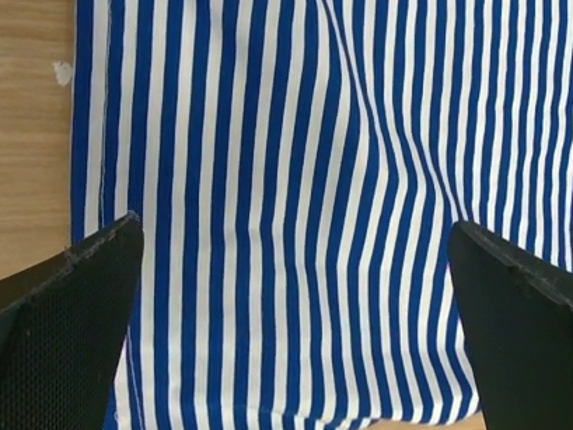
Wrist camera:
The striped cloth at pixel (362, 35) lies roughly 9.6 cm from the fingertips.
